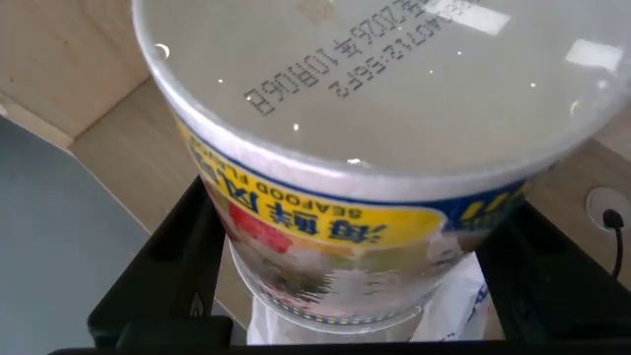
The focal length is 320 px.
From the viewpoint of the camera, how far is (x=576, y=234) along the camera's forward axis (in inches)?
16.43

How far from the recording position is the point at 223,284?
37.3cm

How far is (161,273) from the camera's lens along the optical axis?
2.99 inches
